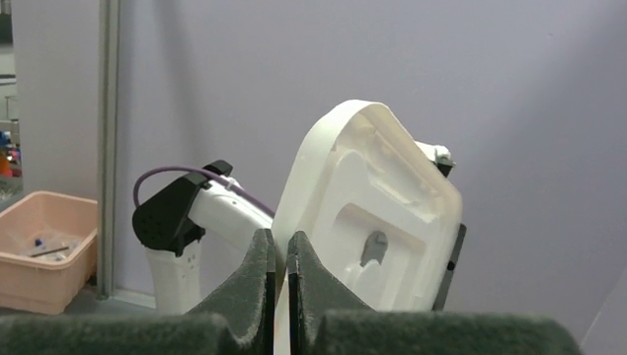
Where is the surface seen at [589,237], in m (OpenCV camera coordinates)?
(0.529, 0.115, 0.839)

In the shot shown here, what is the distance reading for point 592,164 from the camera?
78.9cm

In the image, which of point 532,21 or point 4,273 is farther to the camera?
point 4,273

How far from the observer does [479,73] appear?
750mm

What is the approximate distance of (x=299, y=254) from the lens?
114mm

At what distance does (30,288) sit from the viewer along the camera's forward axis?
0.779m

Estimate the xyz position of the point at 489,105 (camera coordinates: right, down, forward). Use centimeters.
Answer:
(30.6, -12.6, 76.7)

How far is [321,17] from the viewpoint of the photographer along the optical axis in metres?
0.727

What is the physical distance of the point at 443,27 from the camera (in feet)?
2.381

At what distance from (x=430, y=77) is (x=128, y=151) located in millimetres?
590

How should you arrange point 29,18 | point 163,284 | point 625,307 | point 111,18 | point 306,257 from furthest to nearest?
point 29,18 → point 625,307 → point 111,18 → point 163,284 → point 306,257

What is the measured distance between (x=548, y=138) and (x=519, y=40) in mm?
182

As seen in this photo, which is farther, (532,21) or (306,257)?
(532,21)

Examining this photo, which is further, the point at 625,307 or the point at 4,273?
the point at 625,307

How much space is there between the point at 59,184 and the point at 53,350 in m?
1.156

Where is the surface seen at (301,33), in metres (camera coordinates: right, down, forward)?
(-0.022, -0.247, 0.738)

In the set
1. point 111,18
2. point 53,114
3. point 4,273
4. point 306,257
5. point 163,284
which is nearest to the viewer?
point 306,257

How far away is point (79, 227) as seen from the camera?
99.3cm

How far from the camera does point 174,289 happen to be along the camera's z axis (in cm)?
56.2

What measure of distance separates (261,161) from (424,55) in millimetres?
348

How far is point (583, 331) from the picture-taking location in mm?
910

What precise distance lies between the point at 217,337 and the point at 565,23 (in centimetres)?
83.6

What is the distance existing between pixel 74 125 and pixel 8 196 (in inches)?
20.99
